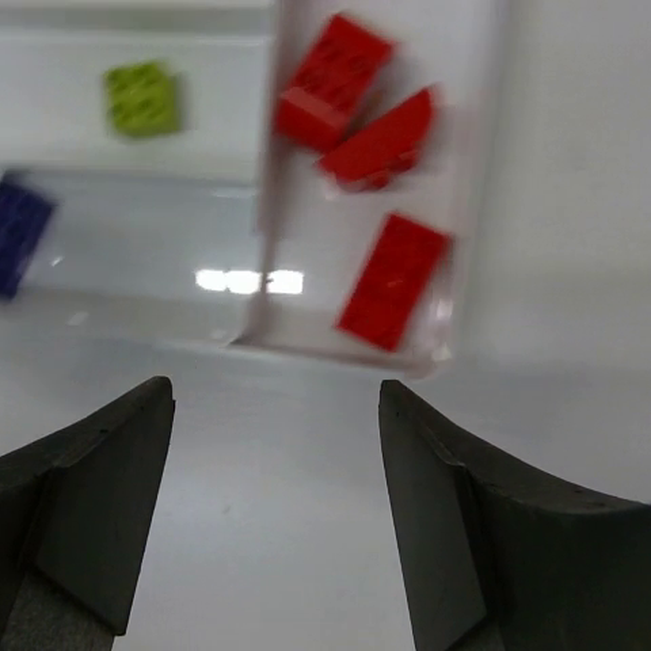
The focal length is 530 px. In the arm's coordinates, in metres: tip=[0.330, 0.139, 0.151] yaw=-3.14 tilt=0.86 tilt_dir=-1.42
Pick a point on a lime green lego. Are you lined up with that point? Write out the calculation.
Lime green lego: pixel (141, 91)
Going straight down, the gripper lands at: (327, 353)
Error right in the image ≈ -0.092 m
Error up in the image ≈ 0.132 m
Image right, in the arm's axes = (cos(yaw), sin(yaw)) = (cos(-3.14), sin(-3.14)) = (-1.000, -0.002)
Image up, in the arm's axes = (-sin(yaw), cos(yaw)) = (0.002, -1.000)
Move = error right · image right + error up · image up = -0.092 · (-1.000, -0.002) + 0.132 · (0.002, -1.000) = (0.092, -0.132) m
Goal = tip + move = (0.330, 0.139) + (0.092, -0.132) = (0.422, 0.007) m
Distance to move = √(0.092² + (-0.132)²) = 0.161 m
Lined up (within 0.02 m)? 0.161 ≥ 0.02, so no
